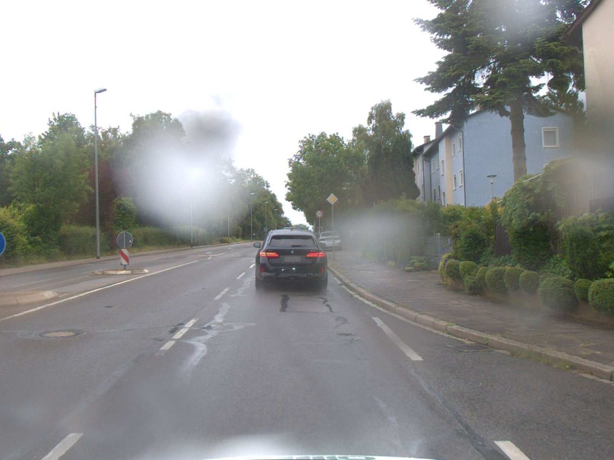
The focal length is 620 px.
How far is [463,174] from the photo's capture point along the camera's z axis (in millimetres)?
48621

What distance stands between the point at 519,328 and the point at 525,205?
9.82 feet

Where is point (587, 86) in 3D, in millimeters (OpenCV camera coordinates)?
(7275, -3555, 16231)

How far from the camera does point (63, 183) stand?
35.3 m

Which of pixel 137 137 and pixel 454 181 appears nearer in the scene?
pixel 454 181

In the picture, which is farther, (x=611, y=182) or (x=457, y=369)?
(x=611, y=182)

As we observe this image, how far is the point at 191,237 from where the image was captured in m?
78.3

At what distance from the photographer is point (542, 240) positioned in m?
11.8

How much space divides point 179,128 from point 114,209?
22.8 meters

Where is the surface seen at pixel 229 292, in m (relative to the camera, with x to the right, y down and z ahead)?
(-1.90, 1.46, 15.23)

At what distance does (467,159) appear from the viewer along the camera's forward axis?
157 feet

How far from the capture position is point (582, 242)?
32.4ft

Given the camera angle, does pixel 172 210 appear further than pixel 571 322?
Yes

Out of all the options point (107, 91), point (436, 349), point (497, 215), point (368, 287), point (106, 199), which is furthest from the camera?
point (106, 199)

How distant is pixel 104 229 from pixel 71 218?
29.1 feet

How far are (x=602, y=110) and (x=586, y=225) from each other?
7304mm

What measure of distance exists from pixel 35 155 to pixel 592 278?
31684mm

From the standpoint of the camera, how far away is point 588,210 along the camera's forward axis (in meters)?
11.2

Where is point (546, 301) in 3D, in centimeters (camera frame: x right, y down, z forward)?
(414, 118, 1083)

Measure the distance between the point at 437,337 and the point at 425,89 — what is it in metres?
18.5

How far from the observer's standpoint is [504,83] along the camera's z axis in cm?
2330

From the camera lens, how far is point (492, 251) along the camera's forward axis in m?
14.2

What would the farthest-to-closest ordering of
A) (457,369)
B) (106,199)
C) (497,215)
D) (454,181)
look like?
1. (454,181)
2. (106,199)
3. (497,215)
4. (457,369)
